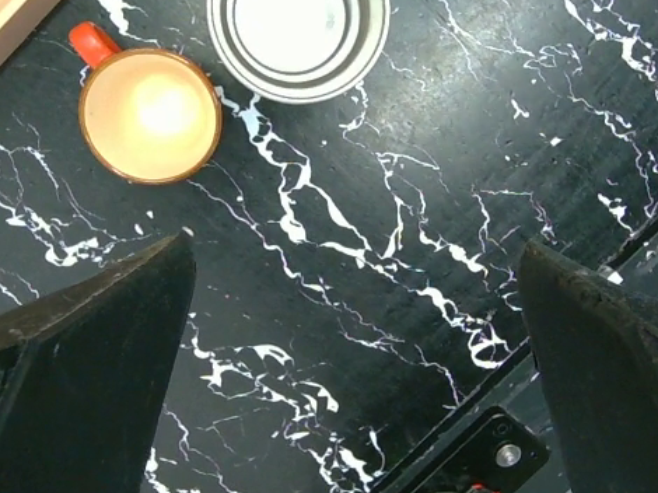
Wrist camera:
Should someone behind the camera, looking the same way, grab the orange-red cup with their right or left hand if they want to reach across their body? Right
Would the horizontal pixel coordinate of the centre be smaller than that of the orange-red cup? No
